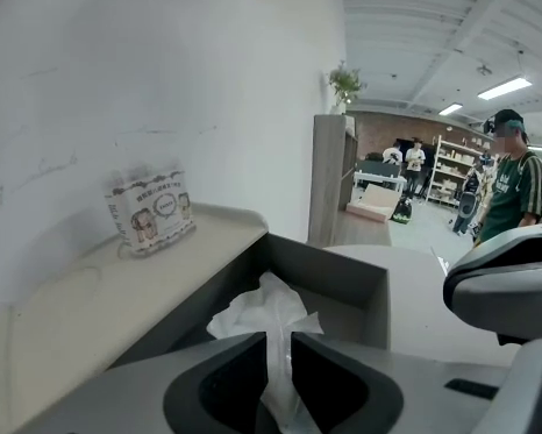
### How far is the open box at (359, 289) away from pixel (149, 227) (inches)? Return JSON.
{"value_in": 7.5}

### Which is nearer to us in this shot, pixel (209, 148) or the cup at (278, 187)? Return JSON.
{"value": null}

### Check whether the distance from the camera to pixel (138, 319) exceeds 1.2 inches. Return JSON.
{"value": true}

